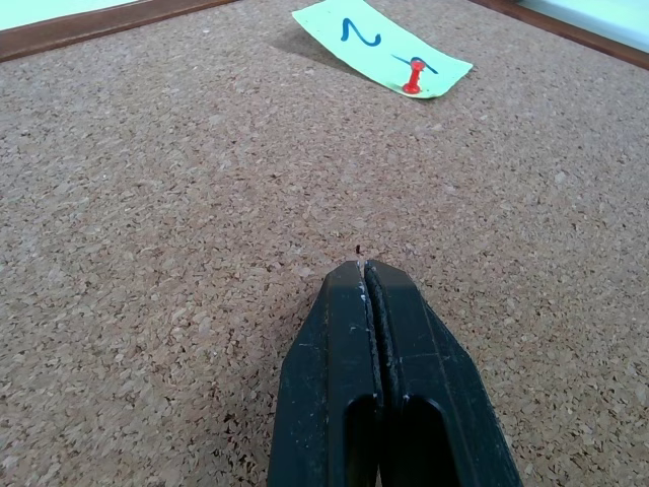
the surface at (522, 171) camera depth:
0.147 m
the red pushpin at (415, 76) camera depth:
0.178 m
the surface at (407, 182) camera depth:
0.136 m
